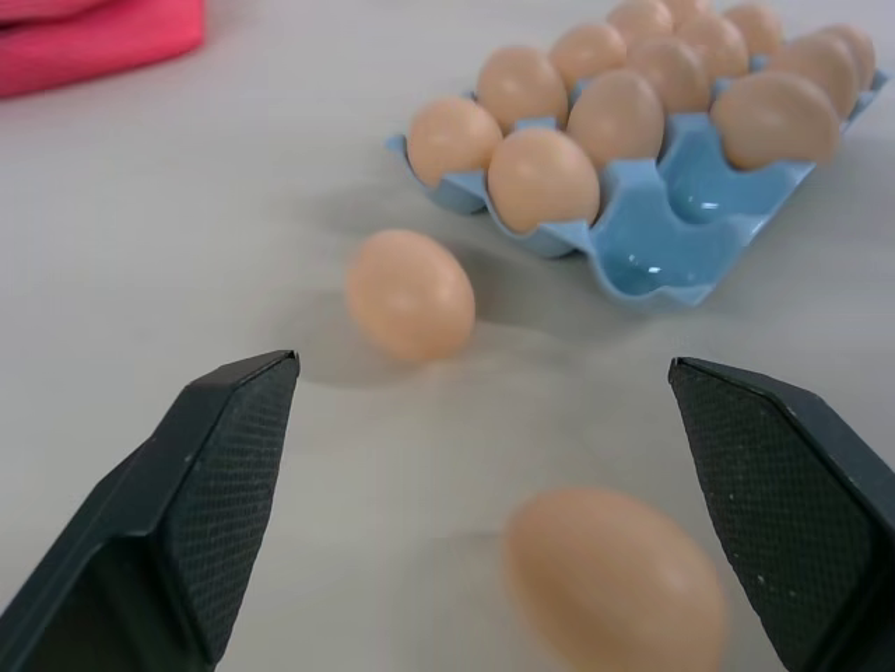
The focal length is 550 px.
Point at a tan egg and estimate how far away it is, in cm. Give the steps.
Location: (541, 178)
Endpoints: (489, 187), (594, 169)
Size in the image = sqrt((594 - 489)^2 + (187 - 169)^2) = 107 px
Physical size: about 3.9 cm
Depth = focal length * physical size / size in the image = 550 * 3.9 / 107 = 20.0 cm
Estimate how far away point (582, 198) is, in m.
0.20
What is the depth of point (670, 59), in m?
0.24
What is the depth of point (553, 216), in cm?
20.0
